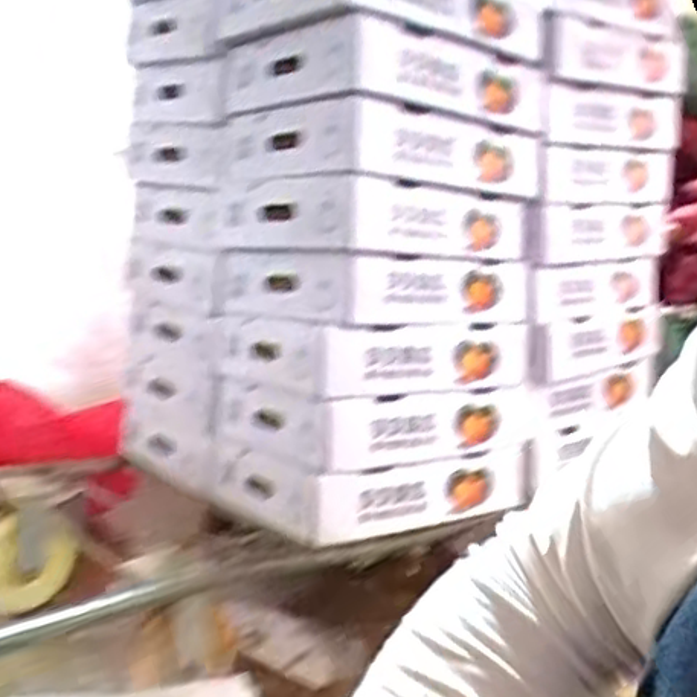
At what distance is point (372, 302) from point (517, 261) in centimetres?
27.0

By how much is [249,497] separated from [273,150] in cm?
42.8

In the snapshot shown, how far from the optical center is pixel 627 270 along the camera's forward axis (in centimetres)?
133.8

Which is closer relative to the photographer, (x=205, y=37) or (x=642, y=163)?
(x=205, y=37)

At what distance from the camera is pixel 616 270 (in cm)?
131.3

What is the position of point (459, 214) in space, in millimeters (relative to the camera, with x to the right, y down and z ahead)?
(138, -166, 1068)

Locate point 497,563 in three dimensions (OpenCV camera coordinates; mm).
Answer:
(63, 91, 368)

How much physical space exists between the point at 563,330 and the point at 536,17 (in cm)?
42.3

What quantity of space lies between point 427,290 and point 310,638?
0.469 meters

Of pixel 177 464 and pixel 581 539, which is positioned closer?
pixel 581 539

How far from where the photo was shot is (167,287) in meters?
1.210

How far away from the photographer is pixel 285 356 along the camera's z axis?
102.6 centimetres

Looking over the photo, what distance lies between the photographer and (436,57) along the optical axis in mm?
1000

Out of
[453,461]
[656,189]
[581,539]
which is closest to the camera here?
[581,539]

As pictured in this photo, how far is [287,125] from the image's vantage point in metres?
0.994

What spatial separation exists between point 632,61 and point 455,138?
401 millimetres

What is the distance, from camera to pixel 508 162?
111.8 centimetres

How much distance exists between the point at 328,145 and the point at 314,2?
0.170 m

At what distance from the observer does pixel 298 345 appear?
101.7 cm

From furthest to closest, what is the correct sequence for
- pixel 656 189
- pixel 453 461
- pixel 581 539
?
pixel 656 189 > pixel 453 461 > pixel 581 539

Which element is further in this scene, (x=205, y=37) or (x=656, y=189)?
(x=656, y=189)

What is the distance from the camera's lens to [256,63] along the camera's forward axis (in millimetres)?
1005

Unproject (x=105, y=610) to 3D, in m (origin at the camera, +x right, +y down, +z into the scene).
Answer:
(-0.223, 0.241, 0.811)
